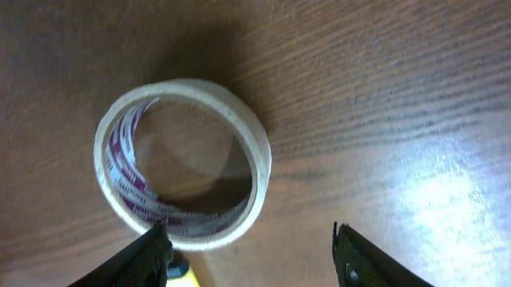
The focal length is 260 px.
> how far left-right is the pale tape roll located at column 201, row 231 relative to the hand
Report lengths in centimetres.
3cm to the left.
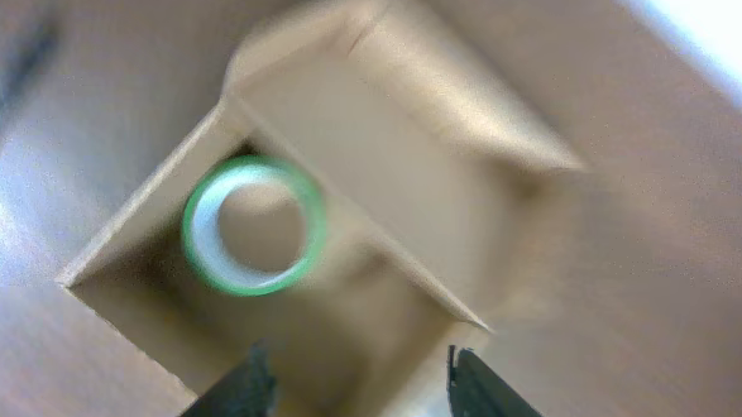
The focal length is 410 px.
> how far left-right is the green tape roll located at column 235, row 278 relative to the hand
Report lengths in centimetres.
9cm to the left.
